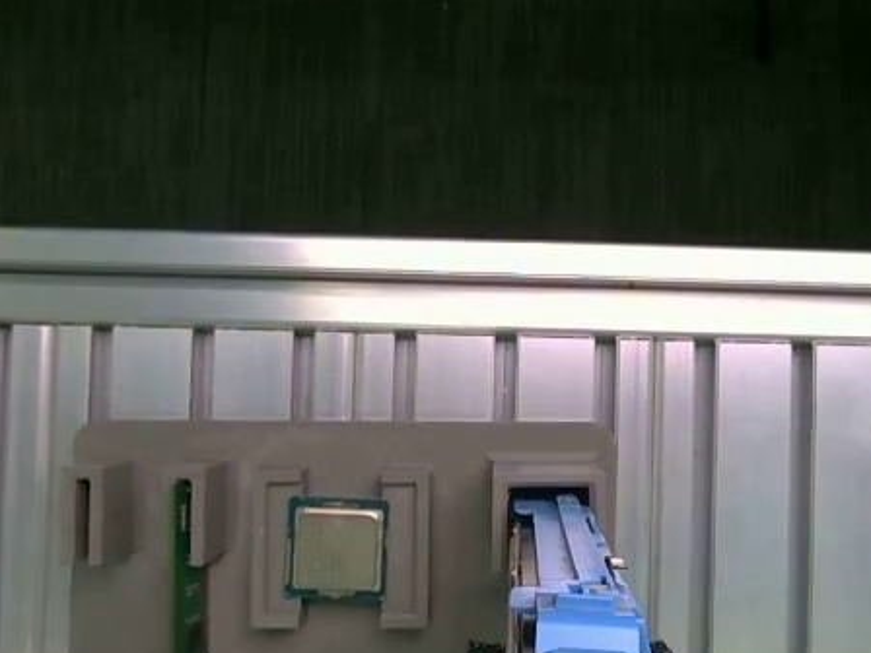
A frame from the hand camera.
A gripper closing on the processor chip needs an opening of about 0.035 m.
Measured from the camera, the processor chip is 0.279 m away.
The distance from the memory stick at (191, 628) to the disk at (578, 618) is 0.201 m.
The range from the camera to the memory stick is 0.277 m.
